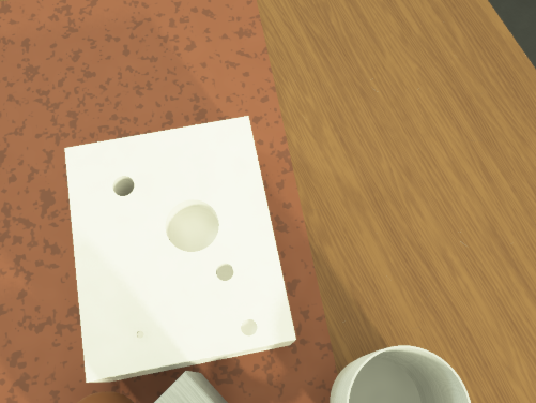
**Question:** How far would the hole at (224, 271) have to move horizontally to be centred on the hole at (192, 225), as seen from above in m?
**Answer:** roughly 0.046 meters

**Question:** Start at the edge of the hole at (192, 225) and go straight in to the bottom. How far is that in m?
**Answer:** roughly 0.018 meters

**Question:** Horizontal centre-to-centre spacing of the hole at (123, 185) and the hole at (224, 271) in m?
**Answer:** roughly 0.110 meters

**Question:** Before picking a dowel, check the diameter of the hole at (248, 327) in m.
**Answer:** roughly 0.013 meters

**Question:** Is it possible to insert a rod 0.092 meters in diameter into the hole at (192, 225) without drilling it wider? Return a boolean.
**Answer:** false

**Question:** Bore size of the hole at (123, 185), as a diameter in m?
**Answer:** roughly 0.018 meters

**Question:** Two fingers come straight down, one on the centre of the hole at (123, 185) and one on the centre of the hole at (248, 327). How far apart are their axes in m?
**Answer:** roughly 0.153 meters

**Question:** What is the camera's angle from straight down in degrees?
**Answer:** roughly 17 degrees

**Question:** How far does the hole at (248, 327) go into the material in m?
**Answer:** roughly 0.004 meters

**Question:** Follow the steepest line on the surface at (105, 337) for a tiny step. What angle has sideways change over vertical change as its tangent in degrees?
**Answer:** roughly 90 degrees

